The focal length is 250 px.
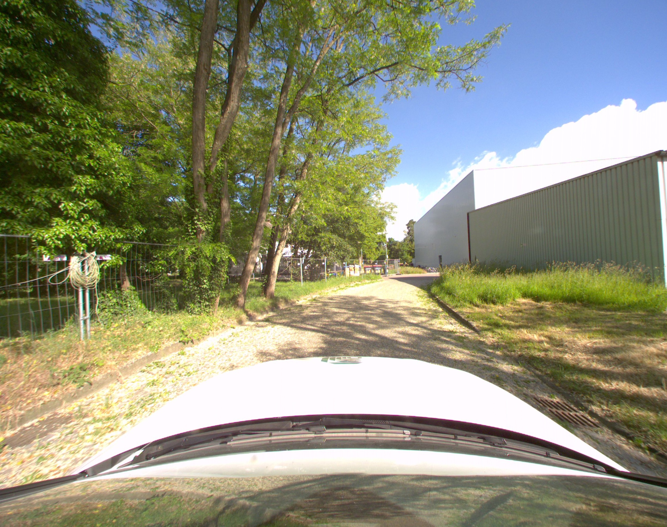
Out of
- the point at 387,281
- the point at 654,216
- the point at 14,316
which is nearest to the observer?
the point at 654,216

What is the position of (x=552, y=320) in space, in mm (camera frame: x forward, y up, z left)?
(5663, -1318, -4866)

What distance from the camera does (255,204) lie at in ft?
26.7

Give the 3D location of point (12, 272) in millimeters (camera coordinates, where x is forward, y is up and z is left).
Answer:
(19003, -801, 24828)

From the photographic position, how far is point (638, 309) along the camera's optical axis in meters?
5.75

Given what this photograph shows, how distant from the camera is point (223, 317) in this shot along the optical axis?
6677mm

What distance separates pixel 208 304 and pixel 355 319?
3854 mm

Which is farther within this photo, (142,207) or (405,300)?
(405,300)

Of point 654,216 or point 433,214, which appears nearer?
point 654,216

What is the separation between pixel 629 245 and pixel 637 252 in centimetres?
34

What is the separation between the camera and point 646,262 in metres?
7.98

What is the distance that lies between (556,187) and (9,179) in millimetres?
17012

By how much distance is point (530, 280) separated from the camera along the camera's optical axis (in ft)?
27.2

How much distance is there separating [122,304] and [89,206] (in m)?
2.49

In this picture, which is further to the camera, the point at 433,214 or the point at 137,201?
the point at 433,214

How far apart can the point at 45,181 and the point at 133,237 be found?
156 centimetres

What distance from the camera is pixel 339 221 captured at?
65.3 feet

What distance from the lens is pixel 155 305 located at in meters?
6.36

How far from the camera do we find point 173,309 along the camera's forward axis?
6.34 metres

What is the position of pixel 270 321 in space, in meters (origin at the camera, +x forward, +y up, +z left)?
(7.17, -1.68, 1.95)

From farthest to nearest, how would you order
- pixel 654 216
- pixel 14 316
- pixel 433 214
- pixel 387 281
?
pixel 433 214
pixel 387 281
pixel 14 316
pixel 654 216

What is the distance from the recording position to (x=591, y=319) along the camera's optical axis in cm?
538

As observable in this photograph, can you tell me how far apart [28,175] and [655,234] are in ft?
48.6
